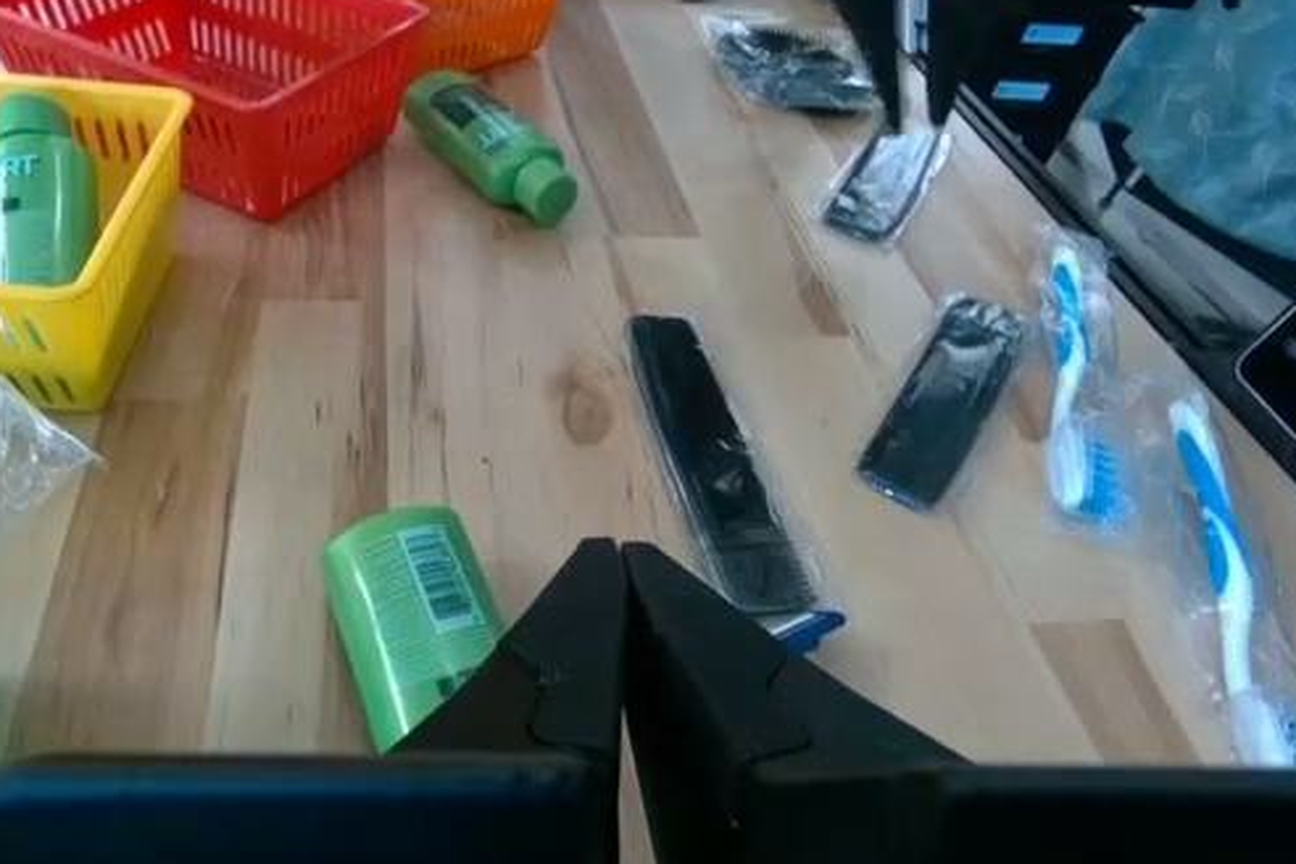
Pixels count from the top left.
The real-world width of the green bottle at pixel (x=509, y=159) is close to 3 cm.
